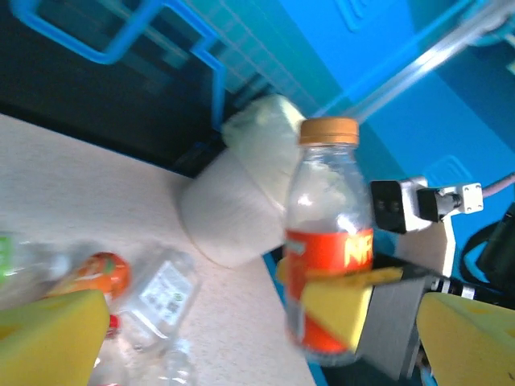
Q1. If the photo is rotated 180 degrees, on which side of the green label near column 6, row 241 does the red label near column 315, row 255 appear, left or right?
A1. Left.

Q2. If this image had been mistakenly mirrored left-to-right, on which side of the golden-brown cap near column 317, row 130 would the green label near column 6, row 241 appear, right or left?
A2. Right.

